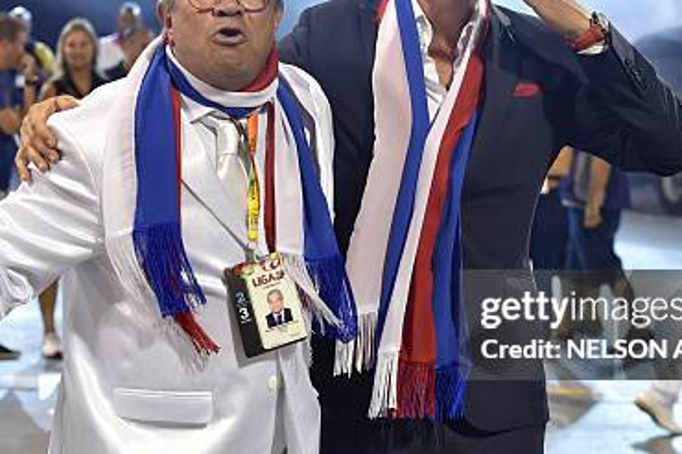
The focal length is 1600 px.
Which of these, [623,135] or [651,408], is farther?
[651,408]

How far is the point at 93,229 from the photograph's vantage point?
107 inches

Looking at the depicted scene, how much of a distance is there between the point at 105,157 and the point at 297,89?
0.39m

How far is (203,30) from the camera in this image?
2.69 m

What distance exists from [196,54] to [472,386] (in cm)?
81

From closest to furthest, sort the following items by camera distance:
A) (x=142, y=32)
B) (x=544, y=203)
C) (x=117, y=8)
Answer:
(x=544, y=203)
(x=142, y=32)
(x=117, y=8)

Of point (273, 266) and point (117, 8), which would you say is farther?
point (117, 8)

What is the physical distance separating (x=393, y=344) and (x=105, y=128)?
67 centimetres

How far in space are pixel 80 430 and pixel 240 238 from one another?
0.44 metres

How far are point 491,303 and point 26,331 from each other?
5.91 meters

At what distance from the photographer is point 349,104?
300 centimetres

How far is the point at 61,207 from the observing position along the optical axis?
2698 mm

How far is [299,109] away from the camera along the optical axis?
284 centimetres

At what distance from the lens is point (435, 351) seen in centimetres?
297

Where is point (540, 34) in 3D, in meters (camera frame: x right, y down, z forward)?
(0.38, -0.37, 3.05)

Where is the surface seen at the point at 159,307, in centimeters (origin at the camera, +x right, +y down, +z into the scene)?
(-30, 13, 266)

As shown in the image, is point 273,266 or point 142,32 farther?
point 142,32

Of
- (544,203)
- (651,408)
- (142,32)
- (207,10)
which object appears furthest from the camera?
(142,32)

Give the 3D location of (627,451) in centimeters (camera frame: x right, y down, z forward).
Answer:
(115, 89, 642)

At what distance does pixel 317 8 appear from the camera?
3.18m

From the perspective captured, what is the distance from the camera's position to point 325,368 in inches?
119

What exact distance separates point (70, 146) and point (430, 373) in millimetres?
781

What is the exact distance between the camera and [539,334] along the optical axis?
3168 mm
